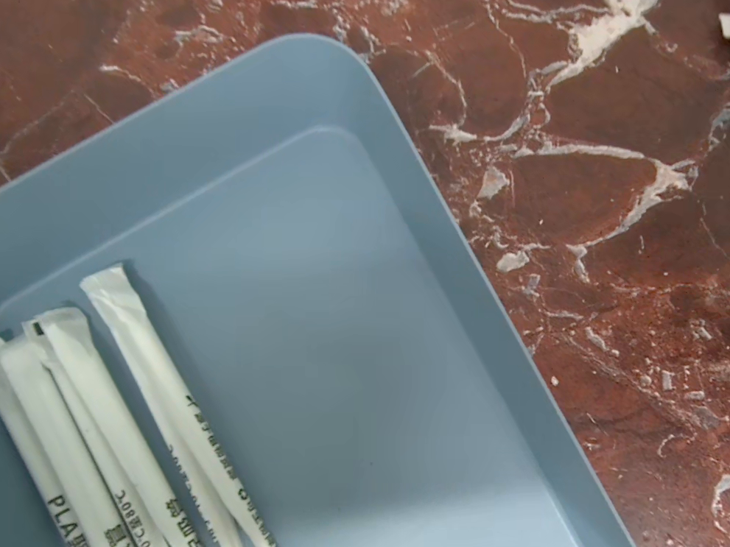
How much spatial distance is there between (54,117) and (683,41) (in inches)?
10.45

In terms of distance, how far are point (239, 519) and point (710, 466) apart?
0.574 feet

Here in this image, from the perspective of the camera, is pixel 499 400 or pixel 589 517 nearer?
pixel 589 517

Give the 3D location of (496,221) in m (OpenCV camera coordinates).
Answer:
(0.054, -0.019, 0.198)

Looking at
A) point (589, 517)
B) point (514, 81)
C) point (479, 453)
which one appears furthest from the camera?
point (514, 81)

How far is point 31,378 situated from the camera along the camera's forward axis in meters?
0.193

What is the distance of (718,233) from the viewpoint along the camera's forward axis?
18.7 centimetres

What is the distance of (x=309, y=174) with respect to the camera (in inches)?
8.20

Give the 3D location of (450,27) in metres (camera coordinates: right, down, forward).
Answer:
(0.038, -0.096, 0.220)

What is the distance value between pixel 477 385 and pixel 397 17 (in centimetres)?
14.9

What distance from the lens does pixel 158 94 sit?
22.7cm

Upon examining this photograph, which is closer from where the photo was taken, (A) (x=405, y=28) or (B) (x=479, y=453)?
(B) (x=479, y=453)

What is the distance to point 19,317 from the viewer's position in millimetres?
208

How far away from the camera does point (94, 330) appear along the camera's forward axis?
202 mm

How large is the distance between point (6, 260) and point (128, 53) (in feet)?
0.311

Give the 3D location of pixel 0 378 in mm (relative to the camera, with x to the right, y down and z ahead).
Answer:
(-134, 38, 197)

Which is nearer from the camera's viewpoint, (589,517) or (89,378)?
(589,517)

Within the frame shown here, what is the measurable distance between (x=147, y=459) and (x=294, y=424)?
2.07 inches

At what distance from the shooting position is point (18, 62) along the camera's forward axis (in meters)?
0.238

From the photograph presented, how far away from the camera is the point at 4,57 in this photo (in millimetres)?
240

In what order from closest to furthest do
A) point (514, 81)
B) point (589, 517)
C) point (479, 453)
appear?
point (589, 517) → point (479, 453) → point (514, 81)

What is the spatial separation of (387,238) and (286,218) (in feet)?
0.133

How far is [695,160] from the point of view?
0.640ft
